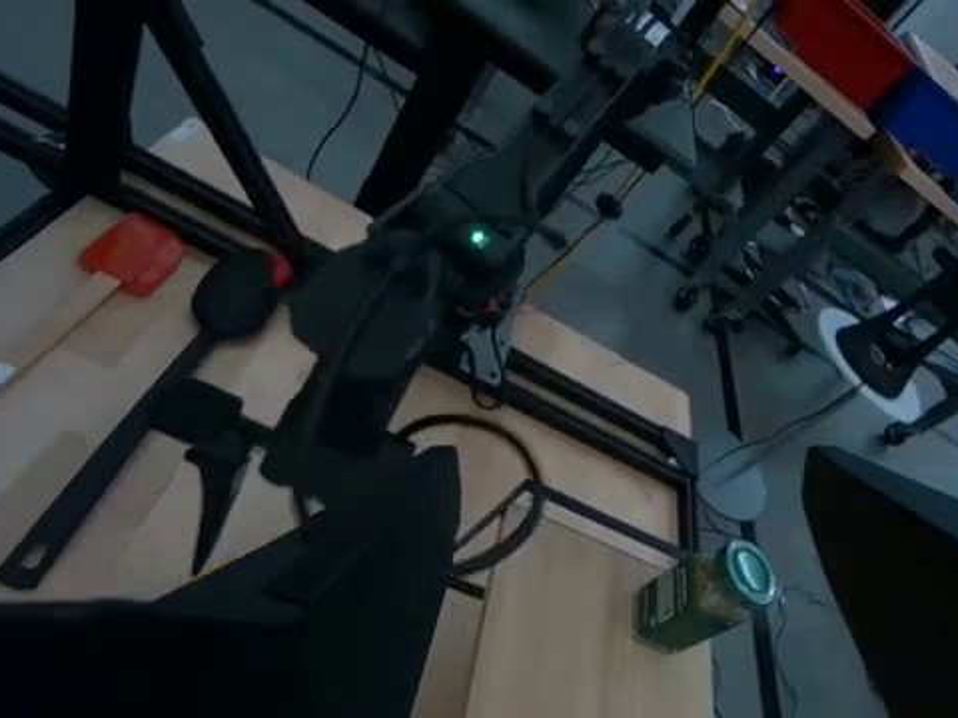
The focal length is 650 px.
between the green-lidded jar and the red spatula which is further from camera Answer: The red spatula
